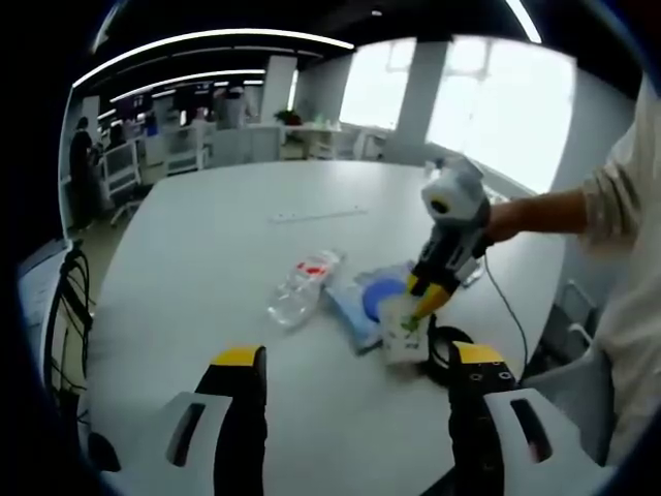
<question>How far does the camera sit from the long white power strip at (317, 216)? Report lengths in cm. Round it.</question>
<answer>56</answer>
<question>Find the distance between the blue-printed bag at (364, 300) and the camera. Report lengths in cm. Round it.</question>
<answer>34</answer>
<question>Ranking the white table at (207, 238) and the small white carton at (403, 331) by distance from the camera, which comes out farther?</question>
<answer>white table</answer>
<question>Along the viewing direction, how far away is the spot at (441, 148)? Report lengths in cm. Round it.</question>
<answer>241</answer>
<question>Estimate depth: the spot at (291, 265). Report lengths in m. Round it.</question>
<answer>0.40</answer>
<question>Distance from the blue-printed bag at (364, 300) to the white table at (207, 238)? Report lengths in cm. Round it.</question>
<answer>36</answer>
